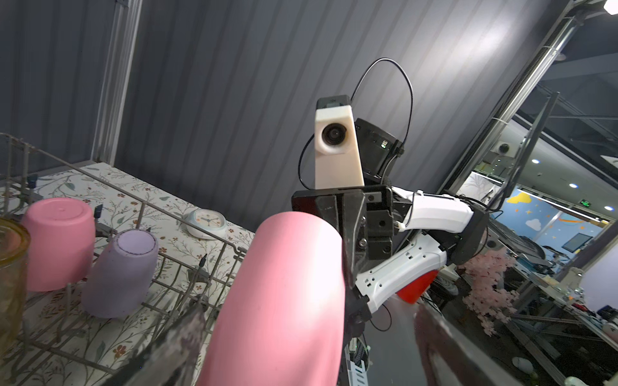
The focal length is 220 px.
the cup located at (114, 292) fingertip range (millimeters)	341
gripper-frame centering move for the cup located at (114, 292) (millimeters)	263 to the left / 158 down
